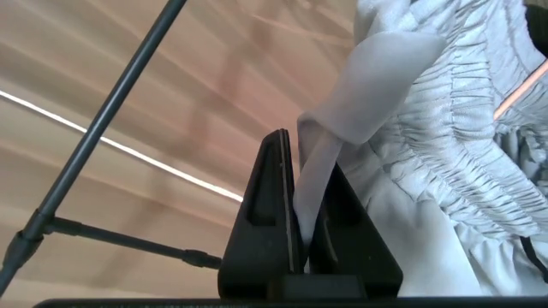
the surface at (33, 173) z distance from camera ... 24.8 inches
viewer distance to the surface at (97, 56) ... 23.9 inches
the surface at (239, 62) observed depth ... 31.4 inches
the surface at (217, 52) depth value ... 29.7 inches
